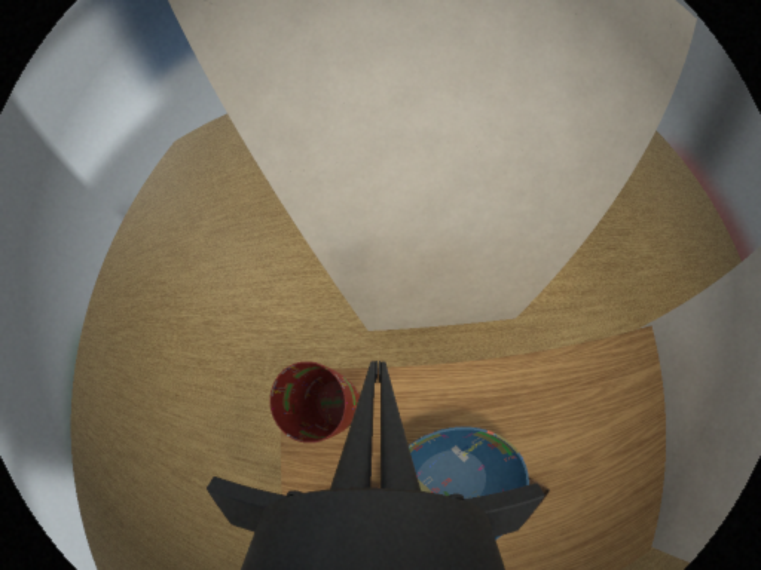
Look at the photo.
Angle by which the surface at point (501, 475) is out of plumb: 44 deg
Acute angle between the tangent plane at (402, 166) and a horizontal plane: 90 deg
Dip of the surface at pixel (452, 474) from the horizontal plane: 0 deg
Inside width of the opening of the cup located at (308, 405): 0.096 m
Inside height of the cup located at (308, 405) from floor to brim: 0.126 m
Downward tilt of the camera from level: 63 deg
